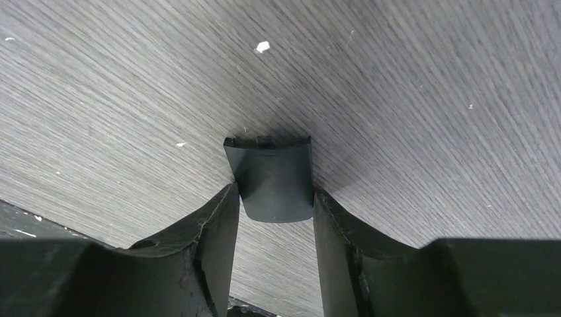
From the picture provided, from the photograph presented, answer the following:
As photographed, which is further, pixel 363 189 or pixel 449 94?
pixel 363 189

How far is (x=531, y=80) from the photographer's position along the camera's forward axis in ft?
0.329

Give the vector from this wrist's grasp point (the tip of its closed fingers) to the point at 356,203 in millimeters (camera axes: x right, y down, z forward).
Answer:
(43, 7, 5)

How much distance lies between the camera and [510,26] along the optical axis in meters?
0.089

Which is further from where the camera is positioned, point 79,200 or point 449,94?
point 79,200

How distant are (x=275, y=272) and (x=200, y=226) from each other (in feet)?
0.490

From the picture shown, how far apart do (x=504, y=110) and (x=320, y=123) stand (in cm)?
7.1

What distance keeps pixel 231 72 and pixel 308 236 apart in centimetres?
11.7

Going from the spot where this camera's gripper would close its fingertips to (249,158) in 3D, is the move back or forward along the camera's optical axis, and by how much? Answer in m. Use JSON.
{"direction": "back", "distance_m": 0.023}

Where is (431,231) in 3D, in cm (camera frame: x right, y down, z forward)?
(8.9, 4.3, 16.9)

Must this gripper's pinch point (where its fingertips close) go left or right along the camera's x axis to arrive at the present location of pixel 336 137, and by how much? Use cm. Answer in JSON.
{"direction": "right", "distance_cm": 2.7}

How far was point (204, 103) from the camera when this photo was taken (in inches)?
4.59

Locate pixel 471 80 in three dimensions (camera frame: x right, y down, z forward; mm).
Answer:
(68, -29, 102)

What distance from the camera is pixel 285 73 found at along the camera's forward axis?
105mm

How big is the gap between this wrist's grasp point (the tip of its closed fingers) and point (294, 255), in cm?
7.2

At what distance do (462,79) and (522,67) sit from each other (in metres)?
0.019

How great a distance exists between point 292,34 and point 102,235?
190 millimetres

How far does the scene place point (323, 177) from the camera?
14.2cm

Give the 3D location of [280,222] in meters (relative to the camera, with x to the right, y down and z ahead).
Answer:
(-0.001, 0.035, 0.159)

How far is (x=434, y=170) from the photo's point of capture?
0.134m

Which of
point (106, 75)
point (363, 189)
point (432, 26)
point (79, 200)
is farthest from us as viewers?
point (79, 200)

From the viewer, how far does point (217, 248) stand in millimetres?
86

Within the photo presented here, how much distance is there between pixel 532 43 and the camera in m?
0.092

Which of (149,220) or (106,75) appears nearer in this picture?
(106,75)

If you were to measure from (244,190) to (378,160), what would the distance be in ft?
0.218

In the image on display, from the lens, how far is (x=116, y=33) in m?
0.099

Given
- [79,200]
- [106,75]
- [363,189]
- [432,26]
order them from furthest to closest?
[79,200]
[363,189]
[106,75]
[432,26]
